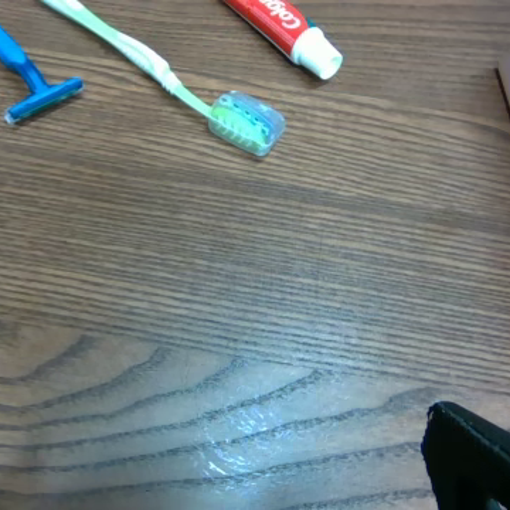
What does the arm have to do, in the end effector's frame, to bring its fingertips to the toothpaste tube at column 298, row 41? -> right by 5.3 cm / up by 6.7 cm / forward by 21.4 cm
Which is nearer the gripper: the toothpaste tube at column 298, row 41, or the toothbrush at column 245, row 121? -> the toothbrush
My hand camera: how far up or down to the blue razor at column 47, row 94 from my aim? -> up by 4.4 cm
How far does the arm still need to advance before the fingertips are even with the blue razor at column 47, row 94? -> 17.0 cm
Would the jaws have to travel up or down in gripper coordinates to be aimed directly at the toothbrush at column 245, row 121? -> up
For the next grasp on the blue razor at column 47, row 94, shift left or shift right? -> left
